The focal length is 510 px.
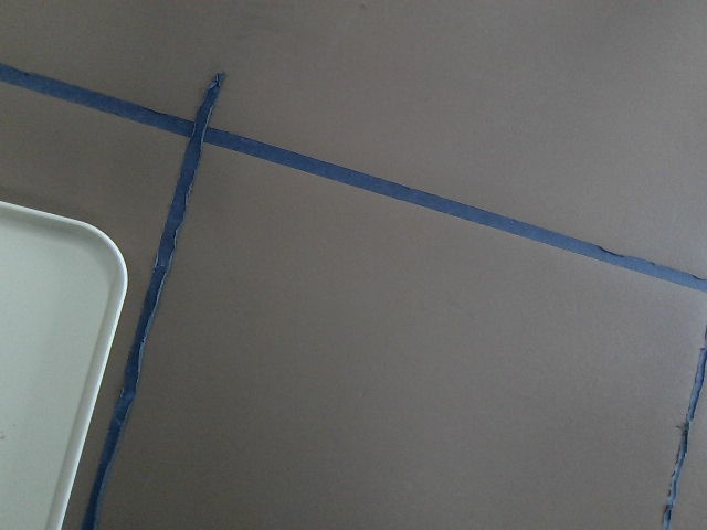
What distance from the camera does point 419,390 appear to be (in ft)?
1.136

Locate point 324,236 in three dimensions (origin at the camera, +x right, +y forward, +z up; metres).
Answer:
(-0.019, 0.332, 0.020)

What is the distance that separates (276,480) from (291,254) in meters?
0.144

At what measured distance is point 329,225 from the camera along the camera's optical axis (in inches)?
13.09

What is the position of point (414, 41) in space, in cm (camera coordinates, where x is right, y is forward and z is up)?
(4.1, 34.4, 15.2)

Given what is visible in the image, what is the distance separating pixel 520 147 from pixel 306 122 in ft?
0.497

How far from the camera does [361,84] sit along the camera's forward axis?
0.337 metres

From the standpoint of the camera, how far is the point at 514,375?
0.362 metres

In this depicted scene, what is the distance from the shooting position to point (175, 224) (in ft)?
1.023

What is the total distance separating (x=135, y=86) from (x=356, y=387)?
0.231 m

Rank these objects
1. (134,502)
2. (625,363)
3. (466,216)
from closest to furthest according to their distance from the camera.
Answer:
(134,502)
(466,216)
(625,363)

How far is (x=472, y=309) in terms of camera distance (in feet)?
1.163

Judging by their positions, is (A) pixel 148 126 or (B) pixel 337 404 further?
(B) pixel 337 404

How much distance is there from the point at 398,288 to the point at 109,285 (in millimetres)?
177

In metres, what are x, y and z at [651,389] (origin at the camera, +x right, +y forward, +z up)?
(0.224, 0.387, -0.092)

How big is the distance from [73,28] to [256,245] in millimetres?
165

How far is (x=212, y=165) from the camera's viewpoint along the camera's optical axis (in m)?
0.316

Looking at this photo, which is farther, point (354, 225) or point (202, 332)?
point (354, 225)

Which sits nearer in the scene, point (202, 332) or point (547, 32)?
point (202, 332)

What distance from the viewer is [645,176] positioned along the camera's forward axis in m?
0.384

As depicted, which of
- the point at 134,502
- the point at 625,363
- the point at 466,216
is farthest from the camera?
the point at 625,363

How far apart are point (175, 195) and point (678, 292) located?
0.371m

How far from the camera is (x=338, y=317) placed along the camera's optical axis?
0.334m
